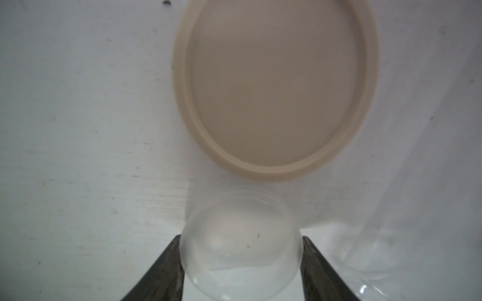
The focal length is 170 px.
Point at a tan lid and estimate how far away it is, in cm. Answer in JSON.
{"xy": [275, 64], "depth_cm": 7.4}
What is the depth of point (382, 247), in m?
0.108
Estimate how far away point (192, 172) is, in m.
0.094
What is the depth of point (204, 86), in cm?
7.6
